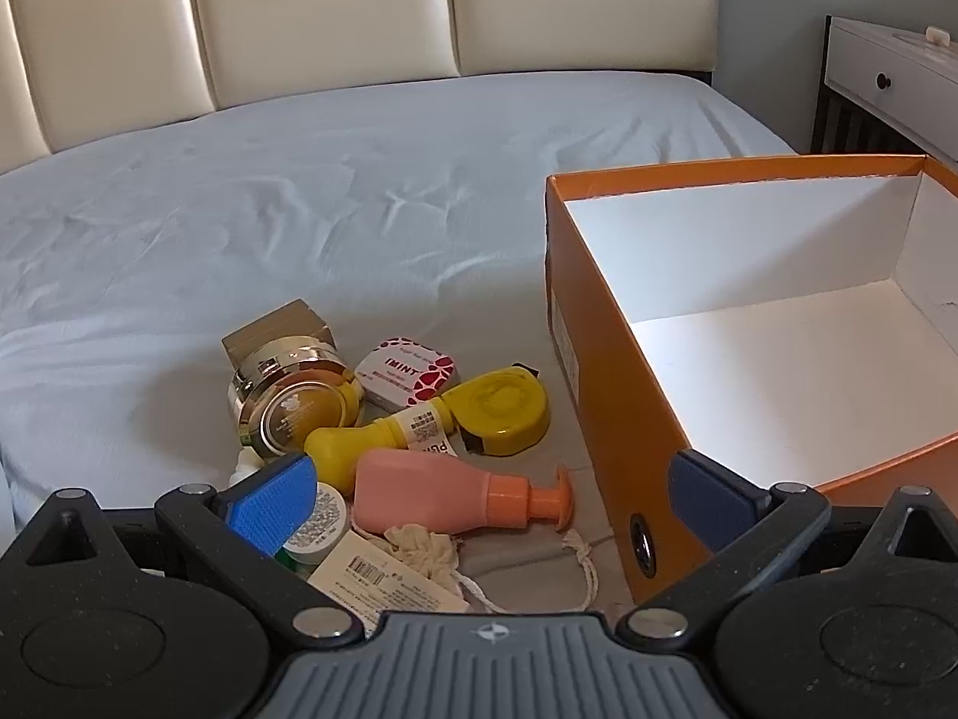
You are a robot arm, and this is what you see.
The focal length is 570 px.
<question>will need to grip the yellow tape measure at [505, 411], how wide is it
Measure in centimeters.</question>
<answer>5.2 centimeters or so.</answer>
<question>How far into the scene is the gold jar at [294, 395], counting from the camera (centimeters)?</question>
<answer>The camera is 28.7 centimeters from the gold jar at [294, 395].</answer>
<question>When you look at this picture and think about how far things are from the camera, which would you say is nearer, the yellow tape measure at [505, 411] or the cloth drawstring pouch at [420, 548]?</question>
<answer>The cloth drawstring pouch is closer to the camera.</answer>
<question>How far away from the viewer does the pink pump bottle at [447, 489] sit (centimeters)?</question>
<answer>Maybe 25.4 centimeters.</answer>
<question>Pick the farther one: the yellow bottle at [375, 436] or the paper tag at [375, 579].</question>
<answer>The farther one is the yellow bottle.</answer>
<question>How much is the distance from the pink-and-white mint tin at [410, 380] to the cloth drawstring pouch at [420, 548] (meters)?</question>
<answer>Around 0.121 meters, point to point.</answer>
